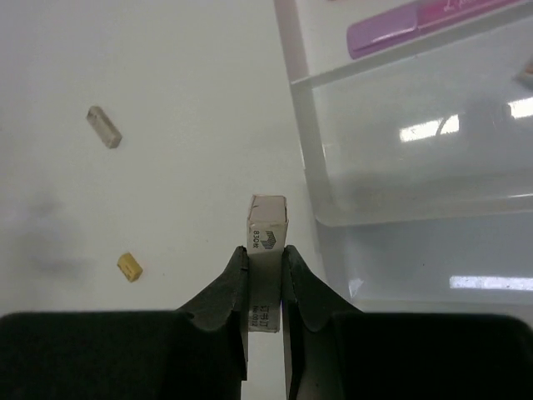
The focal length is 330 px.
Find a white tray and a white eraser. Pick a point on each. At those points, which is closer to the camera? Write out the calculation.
White tray: pixel (417, 129), depth ~ 21.8 cm
White eraser: pixel (101, 122), depth ~ 38.7 cm
Depths: 21.8 < 38.7
Closer: white tray
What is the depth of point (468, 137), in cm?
20.4
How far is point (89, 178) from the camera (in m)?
0.443
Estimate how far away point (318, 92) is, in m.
0.248
